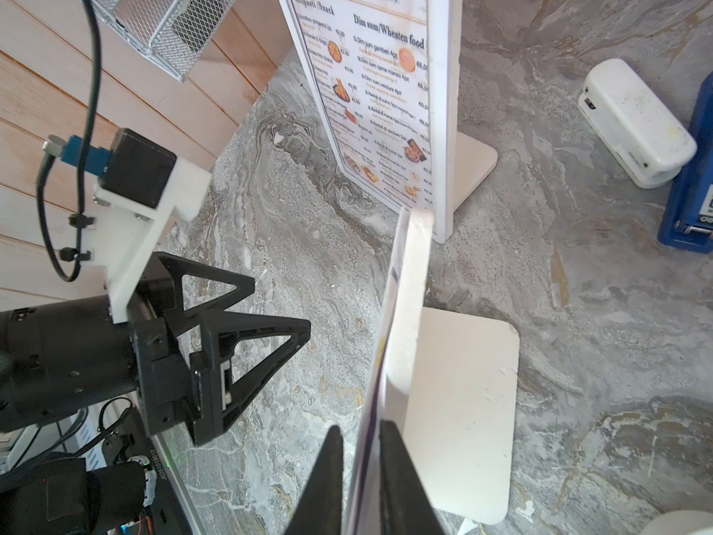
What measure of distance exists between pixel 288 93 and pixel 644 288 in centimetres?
50.4

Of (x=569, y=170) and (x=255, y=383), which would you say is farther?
(x=569, y=170)

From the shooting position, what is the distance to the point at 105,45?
407 mm

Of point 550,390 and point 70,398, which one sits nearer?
point 70,398

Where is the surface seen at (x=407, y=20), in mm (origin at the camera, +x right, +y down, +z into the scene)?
(28, -124, 165)

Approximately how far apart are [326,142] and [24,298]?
51.8 centimetres

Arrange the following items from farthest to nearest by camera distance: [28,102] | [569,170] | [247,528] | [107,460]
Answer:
[107,460] > [28,102] > [247,528] > [569,170]

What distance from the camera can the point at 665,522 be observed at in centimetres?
19.2

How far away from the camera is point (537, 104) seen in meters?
0.313

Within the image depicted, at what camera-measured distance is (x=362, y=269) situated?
355mm

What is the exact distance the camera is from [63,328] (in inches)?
6.08

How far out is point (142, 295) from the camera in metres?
0.179

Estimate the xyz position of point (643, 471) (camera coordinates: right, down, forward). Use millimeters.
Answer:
(203, 134, 214)

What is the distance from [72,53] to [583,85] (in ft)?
1.905

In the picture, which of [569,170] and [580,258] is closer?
[580,258]

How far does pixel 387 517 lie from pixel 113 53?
1.882 ft

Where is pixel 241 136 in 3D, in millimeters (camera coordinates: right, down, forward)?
(-192, -205, 521)

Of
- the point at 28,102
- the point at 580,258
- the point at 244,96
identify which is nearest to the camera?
the point at 580,258

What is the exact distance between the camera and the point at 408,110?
0.215 m

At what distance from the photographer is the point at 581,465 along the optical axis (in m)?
0.228

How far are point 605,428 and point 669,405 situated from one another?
0.146ft

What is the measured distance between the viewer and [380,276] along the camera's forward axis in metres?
0.342

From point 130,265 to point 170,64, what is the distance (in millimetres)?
328
